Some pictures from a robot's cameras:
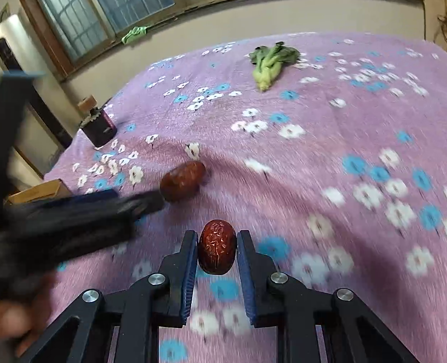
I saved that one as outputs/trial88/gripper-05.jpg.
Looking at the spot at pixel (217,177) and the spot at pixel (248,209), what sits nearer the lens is the spot at pixel (248,209).
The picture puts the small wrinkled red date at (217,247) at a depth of 114 millimetres.
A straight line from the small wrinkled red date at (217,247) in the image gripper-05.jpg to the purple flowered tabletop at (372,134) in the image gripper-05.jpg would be 197 millimetres long.
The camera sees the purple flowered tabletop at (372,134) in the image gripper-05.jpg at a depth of 192 millimetres.
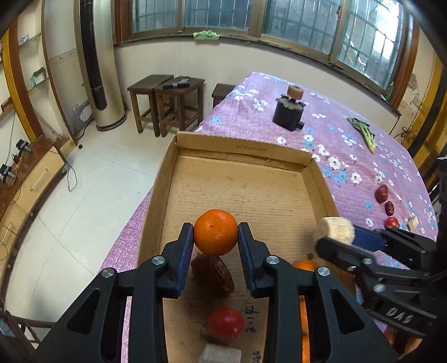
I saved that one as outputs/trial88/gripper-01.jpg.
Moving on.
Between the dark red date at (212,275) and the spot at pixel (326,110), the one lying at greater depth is the spot at pixel (326,110).
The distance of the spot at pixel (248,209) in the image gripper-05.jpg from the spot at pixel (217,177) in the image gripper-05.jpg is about 50 millimetres.
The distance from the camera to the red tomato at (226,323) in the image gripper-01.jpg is 94 millimetres.
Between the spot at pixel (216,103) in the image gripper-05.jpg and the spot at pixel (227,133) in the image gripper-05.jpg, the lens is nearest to the spot at pixel (227,133) in the image gripper-05.jpg.
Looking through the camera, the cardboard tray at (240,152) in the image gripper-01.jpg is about 227 millimetres away.
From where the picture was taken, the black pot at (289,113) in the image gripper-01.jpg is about 301 millimetres away.
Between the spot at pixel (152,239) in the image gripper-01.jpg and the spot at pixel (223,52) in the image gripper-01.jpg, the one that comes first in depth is the spot at pixel (152,239) in the image gripper-01.jpg.
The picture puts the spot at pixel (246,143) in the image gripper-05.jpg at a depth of 239 millimetres.
